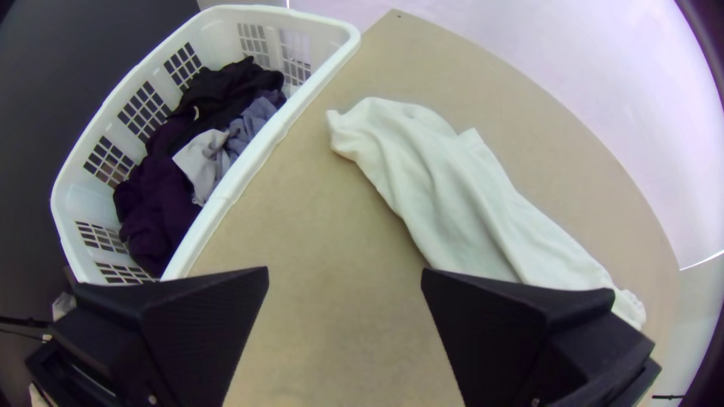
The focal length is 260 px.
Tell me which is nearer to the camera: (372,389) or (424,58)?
(372,389)

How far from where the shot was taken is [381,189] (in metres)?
0.248

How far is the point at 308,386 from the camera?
8.07 inches

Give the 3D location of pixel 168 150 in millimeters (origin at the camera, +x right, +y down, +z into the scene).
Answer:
(-307, -102, 374)

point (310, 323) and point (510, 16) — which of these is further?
point (510, 16)

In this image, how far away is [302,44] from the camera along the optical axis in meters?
0.408

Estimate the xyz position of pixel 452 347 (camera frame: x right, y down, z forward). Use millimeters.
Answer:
(40, 51, 79)

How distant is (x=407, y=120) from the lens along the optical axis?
0.821 ft

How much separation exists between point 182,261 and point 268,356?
127 millimetres

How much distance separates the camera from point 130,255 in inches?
14.13

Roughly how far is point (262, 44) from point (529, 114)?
52.2 cm

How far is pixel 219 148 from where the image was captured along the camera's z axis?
1.293 feet

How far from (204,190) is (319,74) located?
9.57 inches

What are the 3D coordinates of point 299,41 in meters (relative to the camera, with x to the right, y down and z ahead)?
(-0.082, -0.309, 0.404)

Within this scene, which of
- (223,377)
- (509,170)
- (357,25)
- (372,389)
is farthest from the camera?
(357,25)

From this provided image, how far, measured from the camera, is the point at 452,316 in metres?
0.082

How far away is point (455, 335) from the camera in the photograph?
0.078 meters

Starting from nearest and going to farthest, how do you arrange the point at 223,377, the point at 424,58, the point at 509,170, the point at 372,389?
1. the point at 223,377
2. the point at 372,389
3. the point at 509,170
4. the point at 424,58

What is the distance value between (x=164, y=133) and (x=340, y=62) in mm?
344

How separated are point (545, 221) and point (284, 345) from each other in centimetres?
31.1

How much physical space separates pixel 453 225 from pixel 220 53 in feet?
1.972

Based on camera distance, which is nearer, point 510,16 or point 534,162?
point 534,162

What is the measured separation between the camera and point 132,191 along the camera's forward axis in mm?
376
